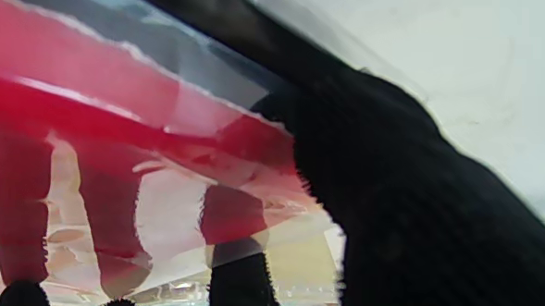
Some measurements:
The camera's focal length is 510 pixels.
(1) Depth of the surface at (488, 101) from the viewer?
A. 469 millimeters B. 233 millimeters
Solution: B
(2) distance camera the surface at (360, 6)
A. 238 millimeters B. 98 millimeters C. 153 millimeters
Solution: C
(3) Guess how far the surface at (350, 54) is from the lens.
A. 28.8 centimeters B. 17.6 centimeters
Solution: B
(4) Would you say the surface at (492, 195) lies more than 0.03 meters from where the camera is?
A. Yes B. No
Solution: A
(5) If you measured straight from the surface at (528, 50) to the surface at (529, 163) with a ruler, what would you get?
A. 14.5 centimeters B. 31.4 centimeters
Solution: A
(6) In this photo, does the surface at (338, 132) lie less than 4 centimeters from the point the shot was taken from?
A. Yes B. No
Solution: B
